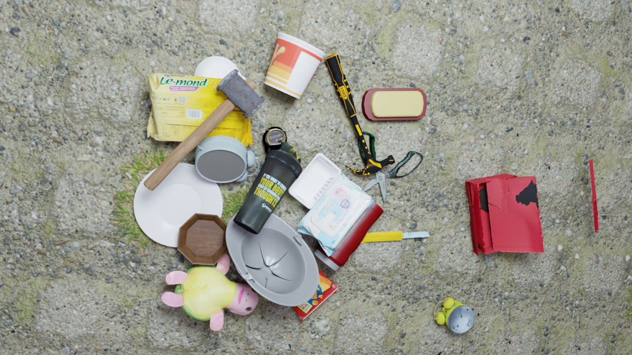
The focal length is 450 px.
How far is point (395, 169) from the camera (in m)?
1.202
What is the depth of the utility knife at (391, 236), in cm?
123.1
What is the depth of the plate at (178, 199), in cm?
110.8
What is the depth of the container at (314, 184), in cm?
115.2
